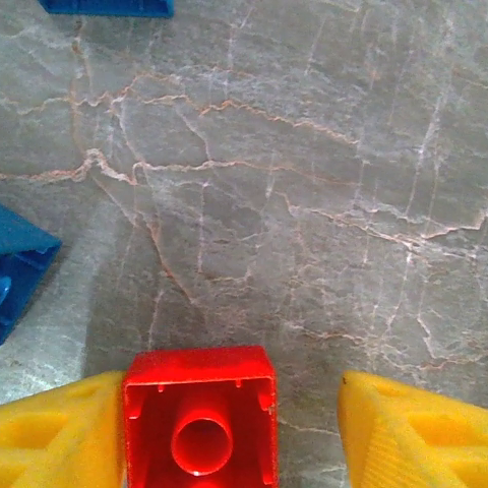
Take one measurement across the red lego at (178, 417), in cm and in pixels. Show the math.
Actual size ~ 3.2 cm
Endpoints: (125, 419), (276, 416)
Apparent size = sqrt((276 - 125)**2 + (419 - 416)**2) = 151 px
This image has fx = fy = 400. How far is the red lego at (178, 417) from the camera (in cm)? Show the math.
Depth = focal length * actual size / apparent size = 400 * 3.2 / 151 = 8.5 cm
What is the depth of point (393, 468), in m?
0.06
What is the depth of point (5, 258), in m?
0.09
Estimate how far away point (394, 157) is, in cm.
10.6
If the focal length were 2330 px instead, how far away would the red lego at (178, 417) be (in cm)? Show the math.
Depth = focal length * actual size / apparent size = 2330 * 3.2 / 151 = 49.4 cm
